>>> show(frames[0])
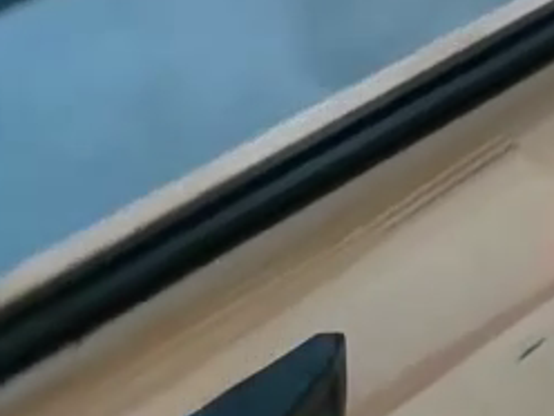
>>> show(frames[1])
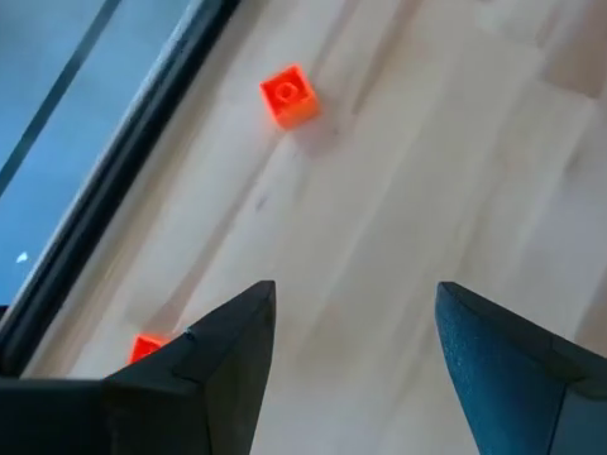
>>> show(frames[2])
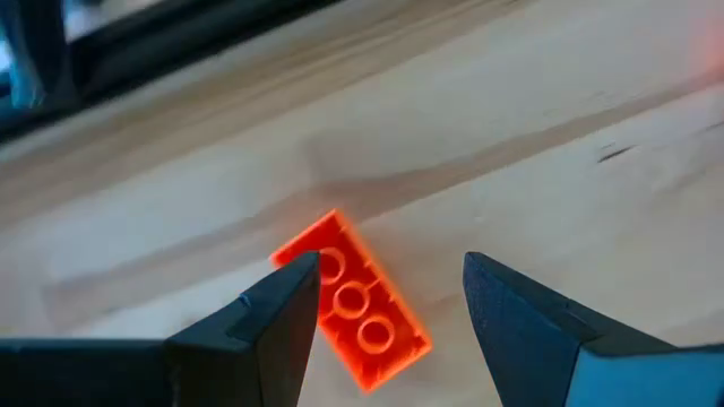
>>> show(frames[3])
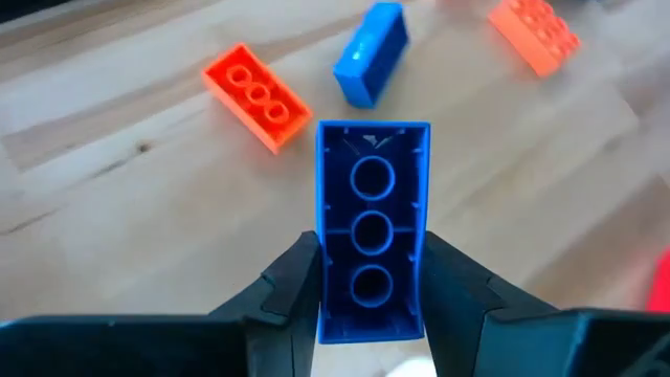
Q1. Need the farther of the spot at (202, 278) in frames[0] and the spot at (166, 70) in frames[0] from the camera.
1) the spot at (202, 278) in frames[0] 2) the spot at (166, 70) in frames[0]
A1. 2

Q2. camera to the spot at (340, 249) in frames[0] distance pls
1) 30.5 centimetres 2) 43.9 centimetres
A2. 1

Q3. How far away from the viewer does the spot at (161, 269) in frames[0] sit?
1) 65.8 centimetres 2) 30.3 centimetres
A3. 2

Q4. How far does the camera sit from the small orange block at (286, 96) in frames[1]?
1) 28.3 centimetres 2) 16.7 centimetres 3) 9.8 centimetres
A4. 1

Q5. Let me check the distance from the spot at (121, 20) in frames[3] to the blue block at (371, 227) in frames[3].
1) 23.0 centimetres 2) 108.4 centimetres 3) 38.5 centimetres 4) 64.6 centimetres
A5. 1

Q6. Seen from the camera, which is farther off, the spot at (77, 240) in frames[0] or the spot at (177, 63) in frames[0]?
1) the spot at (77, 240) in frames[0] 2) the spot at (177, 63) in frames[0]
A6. 2

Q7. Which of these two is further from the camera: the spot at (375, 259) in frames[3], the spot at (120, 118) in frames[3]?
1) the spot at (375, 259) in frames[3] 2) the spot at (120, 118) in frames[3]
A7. 2

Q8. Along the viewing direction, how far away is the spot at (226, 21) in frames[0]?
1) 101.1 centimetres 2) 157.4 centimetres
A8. 2

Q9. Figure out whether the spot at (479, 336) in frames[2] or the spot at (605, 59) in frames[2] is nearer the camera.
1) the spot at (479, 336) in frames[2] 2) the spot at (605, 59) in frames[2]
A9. 1

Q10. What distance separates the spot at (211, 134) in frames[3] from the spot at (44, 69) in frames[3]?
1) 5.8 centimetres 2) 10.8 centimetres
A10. 2

